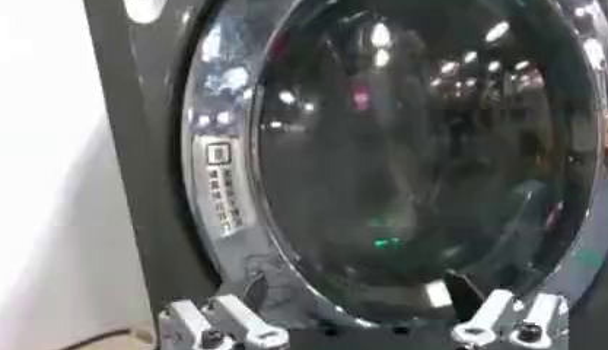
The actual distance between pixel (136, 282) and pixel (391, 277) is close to 1.02m.
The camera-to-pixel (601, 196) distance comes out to 0.55m.
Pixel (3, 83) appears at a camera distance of 1.26m.
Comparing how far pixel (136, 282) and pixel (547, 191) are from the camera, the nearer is pixel (547, 191).
